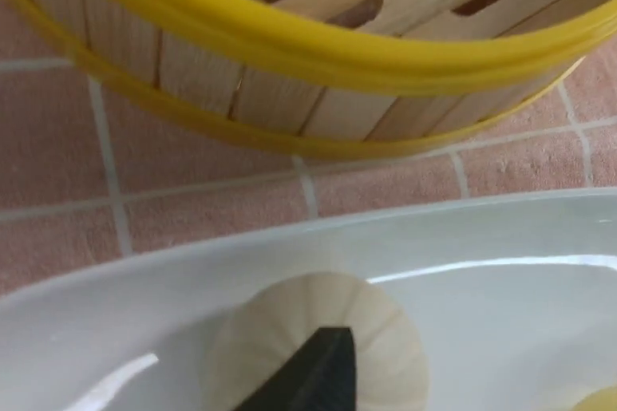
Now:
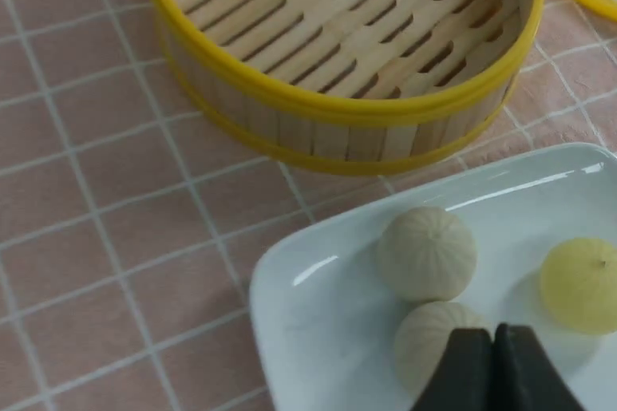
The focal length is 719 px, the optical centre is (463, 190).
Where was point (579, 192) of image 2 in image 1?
out of view
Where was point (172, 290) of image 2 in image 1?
out of view
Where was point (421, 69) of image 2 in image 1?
out of view
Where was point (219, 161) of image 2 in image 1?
out of view
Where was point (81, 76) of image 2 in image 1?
out of view
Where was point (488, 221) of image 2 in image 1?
[481, 301]
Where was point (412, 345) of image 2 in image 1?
out of view
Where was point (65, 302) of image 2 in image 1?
out of view
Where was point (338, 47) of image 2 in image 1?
out of view
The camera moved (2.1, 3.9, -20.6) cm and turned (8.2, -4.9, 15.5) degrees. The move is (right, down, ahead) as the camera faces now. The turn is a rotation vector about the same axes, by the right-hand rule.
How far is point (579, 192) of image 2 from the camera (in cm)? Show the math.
Match in image 1: out of view, so can't triangulate
Depth ≈ 42.8 cm
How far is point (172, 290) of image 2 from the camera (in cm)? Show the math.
Match in image 1: out of view, so can't triangulate
Depth ≈ 36.0 cm
